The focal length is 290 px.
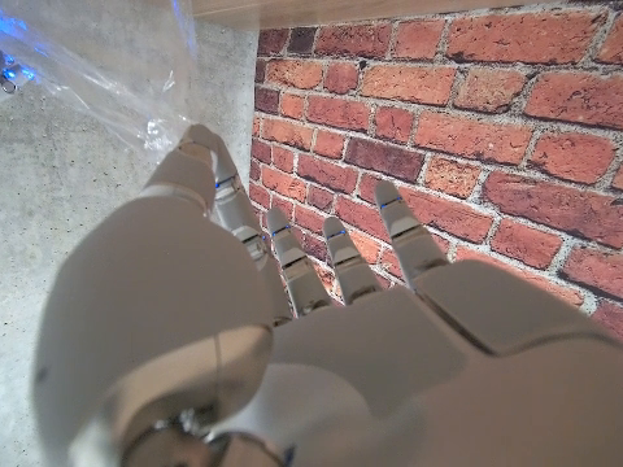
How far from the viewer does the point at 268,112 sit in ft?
2.786

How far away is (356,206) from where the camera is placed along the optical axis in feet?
2.394

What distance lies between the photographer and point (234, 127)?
3.147 feet

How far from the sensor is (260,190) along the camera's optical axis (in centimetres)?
94.8

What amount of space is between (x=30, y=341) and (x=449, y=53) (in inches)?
45.28

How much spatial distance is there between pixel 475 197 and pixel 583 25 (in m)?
0.243

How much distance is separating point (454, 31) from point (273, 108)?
0.461 meters

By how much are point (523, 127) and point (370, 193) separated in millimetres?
283

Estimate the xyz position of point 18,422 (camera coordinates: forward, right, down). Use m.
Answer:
(0.724, -0.845, 0.502)

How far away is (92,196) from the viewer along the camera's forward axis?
2.285ft

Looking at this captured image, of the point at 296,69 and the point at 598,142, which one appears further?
the point at 296,69

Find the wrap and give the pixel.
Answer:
[116,70]

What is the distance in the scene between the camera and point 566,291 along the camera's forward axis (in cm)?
51.5

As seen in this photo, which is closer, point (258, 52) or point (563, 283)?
point (563, 283)

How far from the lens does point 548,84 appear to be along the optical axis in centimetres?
47.8

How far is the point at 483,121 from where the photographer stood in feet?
1.753

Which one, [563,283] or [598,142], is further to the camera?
[563,283]

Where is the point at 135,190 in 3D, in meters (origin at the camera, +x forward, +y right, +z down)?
(0.776, -0.507, -0.115)
